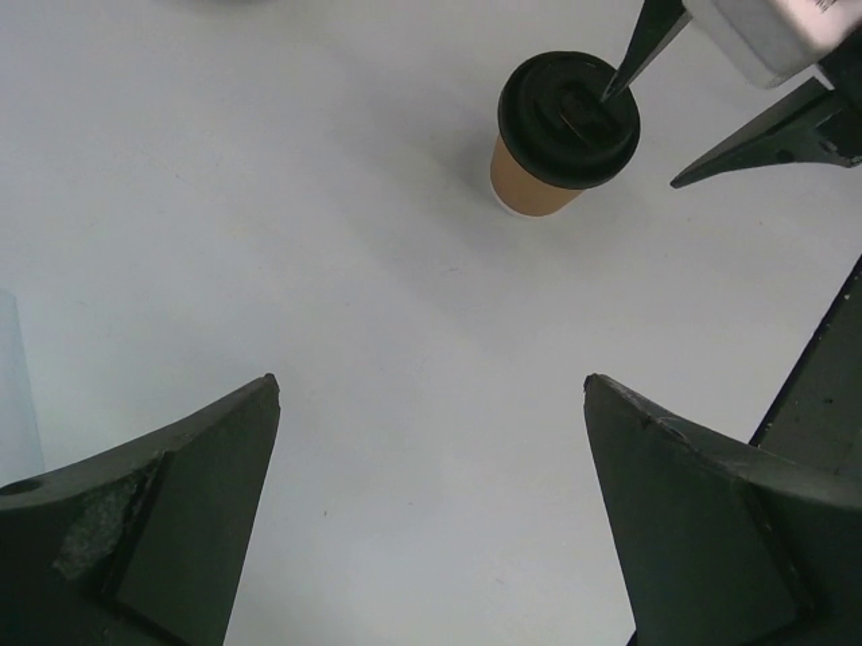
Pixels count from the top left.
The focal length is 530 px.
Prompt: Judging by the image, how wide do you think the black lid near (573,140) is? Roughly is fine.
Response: 0.08 m

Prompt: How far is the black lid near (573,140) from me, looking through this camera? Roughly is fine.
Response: 0.30 m

